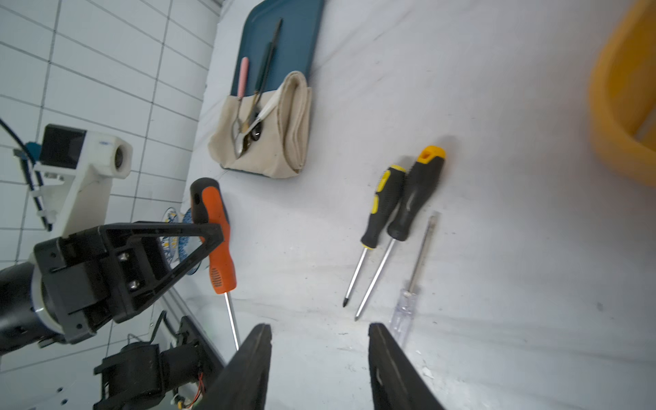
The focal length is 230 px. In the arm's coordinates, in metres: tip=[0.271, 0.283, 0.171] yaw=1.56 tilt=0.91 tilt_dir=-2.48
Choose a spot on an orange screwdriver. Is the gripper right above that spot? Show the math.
Orange screwdriver: pixel (208, 207)
Where the gripper would land: (425, 292)
Error right in the image ~ -0.119 m
Error up in the image ~ 0.066 m
Image right, in the arm's axes = (cos(yaw), sin(yaw)) = (cos(1.56), sin(1.56)) = (0.011, 1.000)
Image up, in the arm's axes = (-sin(yaw), cos(yaw)) = (-1.000, 0.011)
Move = error right * image right + error up * image up = -0.119 * (0.011, 1.000) + 0.066 * (-1.000, 0.011) = (-0.067, -0.118) m
Target = tip + move = (0.271, 0.283) + (-0.067, -0.118) = (0.204, 0.165) m
Distance to move = sqrt((-0.067)**2 + (-0.118)**2) = 0.136 m
Lined up (within 0.02 m)? 0.136 >= 0.02, so no
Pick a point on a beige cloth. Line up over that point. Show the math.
Beige cloth: pixel (274, 157)
Where the gripper would land: (425, 292)
Error right in the image ~ -0.196 m
Error up in the image ~ 0.168 m
Image right, in the arm's axes = (cos(yaw), sin(yaw)) = (cos(1.56), sin(1.56)) = (0.011, 1.000)
Image up, in the arm's axes = (-sin(yaw), cos(yaw)) = (-1.000, 0.011)
Move = error right * image right + error up * image up = -0.196 * (0.011, 1.000) + 0.168 * (-1.000, 0.011) = (-0.170, -0.194) m
Target = tip + move = (0.271, 0.283) + (-0.170, -0.194) = (0.101, 0.089) m
Distance to move = sqrt((-0.170)**2 + (-0.194)**2) = 0.258 m
Lined up before the move (within 0.02 m)? 0.258 >= 0.02, so no
